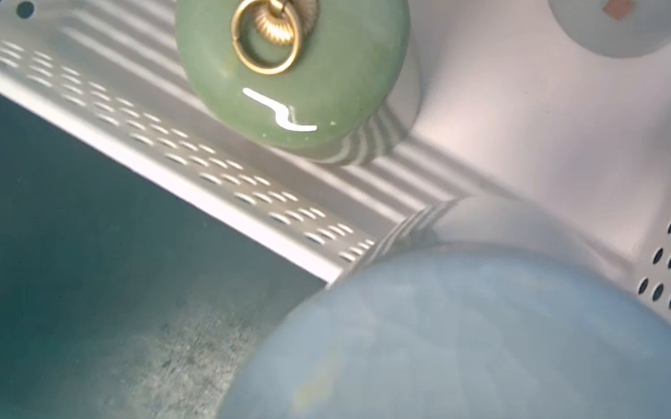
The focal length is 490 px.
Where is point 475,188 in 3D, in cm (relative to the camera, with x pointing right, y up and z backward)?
(7.2, 1.0, -24.1)

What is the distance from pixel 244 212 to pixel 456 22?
0.477ft

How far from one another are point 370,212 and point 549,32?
126mm

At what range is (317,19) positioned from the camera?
164 mm

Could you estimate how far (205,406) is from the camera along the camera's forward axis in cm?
27.1

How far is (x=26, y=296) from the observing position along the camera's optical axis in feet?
0.960

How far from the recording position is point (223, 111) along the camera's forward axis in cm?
17.8

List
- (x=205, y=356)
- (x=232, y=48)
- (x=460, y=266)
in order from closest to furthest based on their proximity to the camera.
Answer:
(x=460, y=266), (x=232, y=48), (x=205, y=356)

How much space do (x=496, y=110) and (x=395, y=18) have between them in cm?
9.8

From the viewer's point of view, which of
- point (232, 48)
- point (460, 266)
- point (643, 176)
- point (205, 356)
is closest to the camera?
point (460, 266)

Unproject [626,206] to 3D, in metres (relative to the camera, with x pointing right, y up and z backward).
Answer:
(0.148, 0.002, -0.225)

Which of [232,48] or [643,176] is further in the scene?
[643,176]

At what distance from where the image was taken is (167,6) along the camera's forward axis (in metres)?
0.278

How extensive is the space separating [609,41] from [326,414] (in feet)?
0.720

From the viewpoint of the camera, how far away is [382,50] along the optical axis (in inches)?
6.50

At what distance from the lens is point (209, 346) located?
272mm

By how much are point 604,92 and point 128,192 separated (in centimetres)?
24.8

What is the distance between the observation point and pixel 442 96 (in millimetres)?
247

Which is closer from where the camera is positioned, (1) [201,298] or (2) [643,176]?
(2) [643,176]

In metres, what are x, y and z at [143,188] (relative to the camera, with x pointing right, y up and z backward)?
(-0.093, 0.010, -0.281)

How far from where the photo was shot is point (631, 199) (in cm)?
22.4

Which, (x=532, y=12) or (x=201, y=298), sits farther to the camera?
(x=201, y=298)
